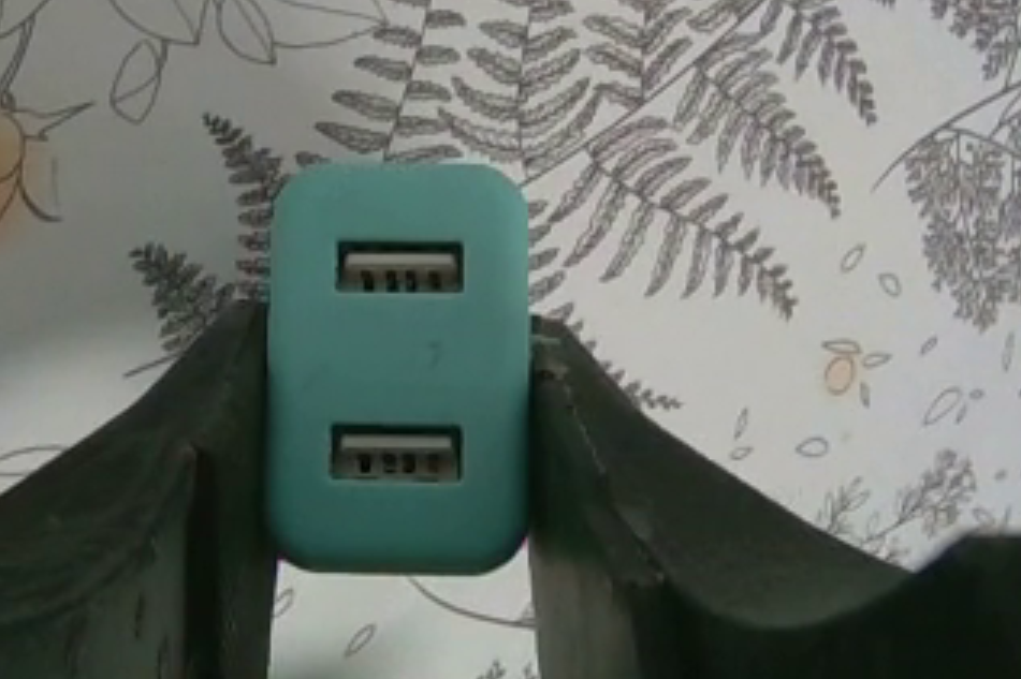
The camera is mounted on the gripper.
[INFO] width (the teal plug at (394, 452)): 26 mm
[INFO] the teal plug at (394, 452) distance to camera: 128 mm
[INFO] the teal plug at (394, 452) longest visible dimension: 41 mm
